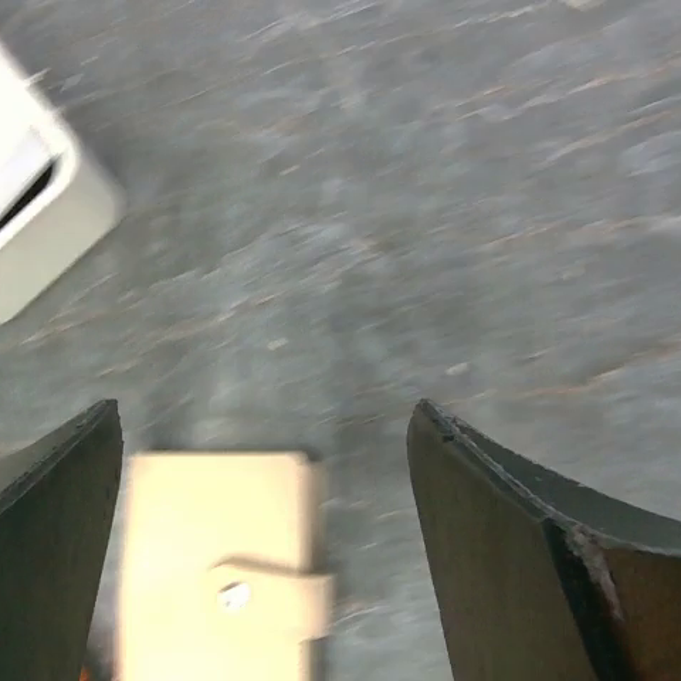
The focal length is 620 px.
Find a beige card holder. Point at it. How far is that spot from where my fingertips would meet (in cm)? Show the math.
Where the fingertips would meet: pixel (264, 411), depth ≈ 15.0 cm
Beige card holder: pixel (226, 596), depth ≈ 22.4 cm
Ahead = object depth - fingertip depth = 22.4 - 15.0 = 7.4 cm
Right of the fingertips ≈ -1.5 cm
Down from the fingertips ≈ 7.6 cm
Distance = √(ahead² + right² + down²) = √(7.4² + (-1.5)² + 7.6²) = 10.7 cm
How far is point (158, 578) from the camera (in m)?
0.233
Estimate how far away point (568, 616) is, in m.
0.070
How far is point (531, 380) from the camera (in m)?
0.231
